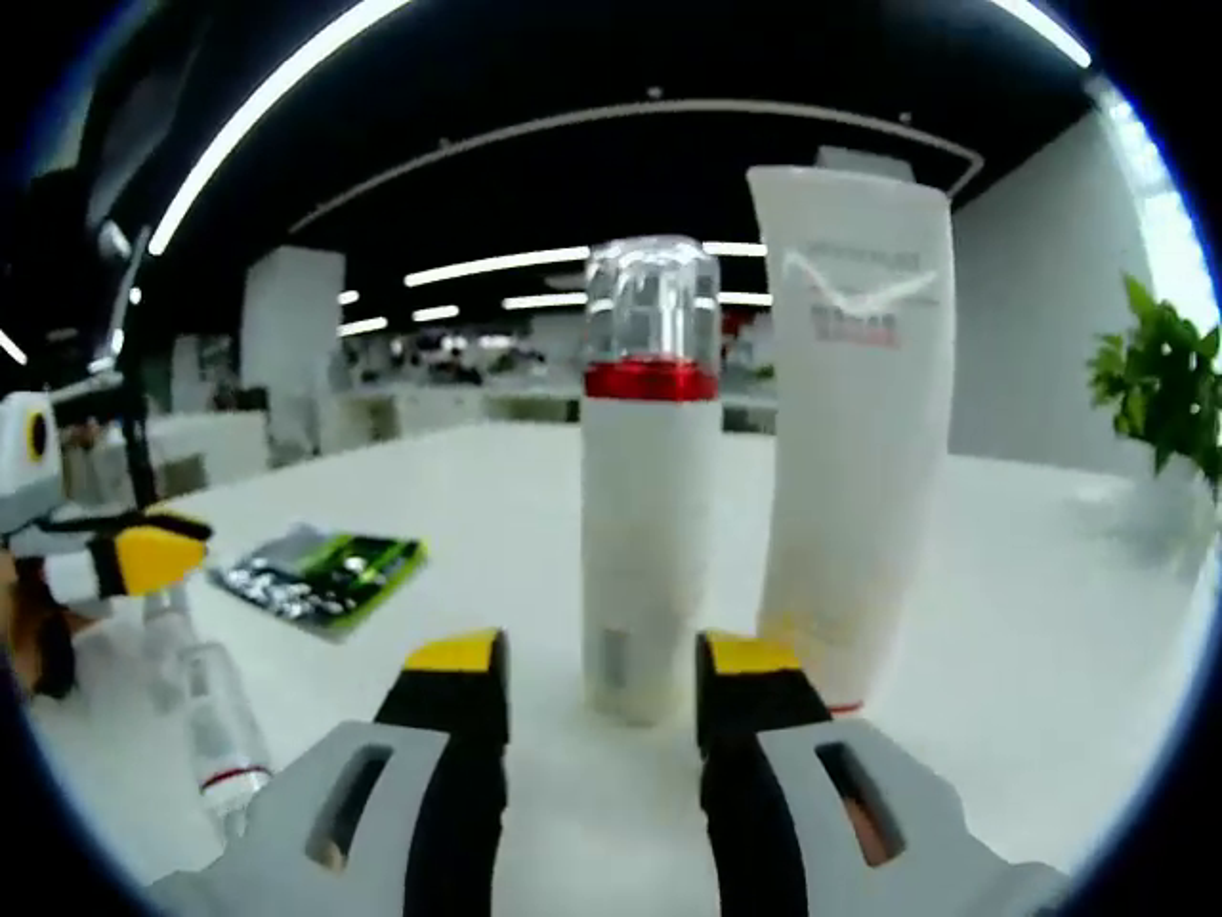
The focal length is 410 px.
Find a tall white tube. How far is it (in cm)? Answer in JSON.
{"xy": [860, 243], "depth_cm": 7.2}
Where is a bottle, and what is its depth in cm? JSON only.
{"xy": [652, 409], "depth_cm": 10.4}
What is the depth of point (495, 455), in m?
0.617
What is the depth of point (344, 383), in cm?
326.8
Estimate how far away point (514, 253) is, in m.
3.934
